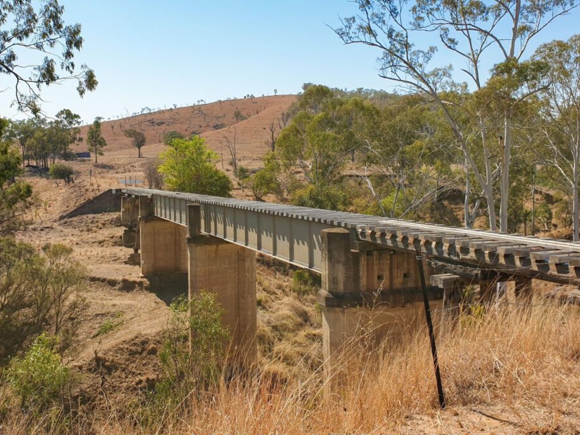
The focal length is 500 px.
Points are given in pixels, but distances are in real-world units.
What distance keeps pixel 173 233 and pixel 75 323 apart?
11.1 metres

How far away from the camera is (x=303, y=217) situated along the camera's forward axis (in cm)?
1413

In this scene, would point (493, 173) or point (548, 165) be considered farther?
point (548, 165)

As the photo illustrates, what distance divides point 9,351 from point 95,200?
103ft

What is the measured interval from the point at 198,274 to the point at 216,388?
17.5m

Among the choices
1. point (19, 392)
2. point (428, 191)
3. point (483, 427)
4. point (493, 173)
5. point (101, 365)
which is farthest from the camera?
point (428, 191)

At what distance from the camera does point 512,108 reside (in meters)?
22.0

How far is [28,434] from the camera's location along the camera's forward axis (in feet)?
21.0

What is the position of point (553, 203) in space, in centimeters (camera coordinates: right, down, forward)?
(2895, -156, 5707)

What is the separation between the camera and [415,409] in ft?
15.1

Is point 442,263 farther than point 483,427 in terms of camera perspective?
Yes

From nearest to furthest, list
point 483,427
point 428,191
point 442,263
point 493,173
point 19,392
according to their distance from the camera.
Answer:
point 483,427
point 442,263
point 19,392
point 493,173
point 428,191

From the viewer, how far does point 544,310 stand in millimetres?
6972

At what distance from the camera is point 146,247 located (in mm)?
32859

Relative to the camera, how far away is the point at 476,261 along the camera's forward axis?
9.16 m

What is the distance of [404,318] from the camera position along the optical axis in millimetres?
12167

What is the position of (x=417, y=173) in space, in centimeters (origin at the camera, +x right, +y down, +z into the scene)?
(981, -340, 3935)

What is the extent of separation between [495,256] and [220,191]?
3479 cm

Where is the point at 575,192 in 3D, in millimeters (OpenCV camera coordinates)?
(15897, -1402, 28944)

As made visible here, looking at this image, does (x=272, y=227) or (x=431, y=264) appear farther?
(x=272, y=227)

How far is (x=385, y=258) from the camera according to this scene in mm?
12406

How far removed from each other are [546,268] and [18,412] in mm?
7833

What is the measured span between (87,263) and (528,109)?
28336 millimetres
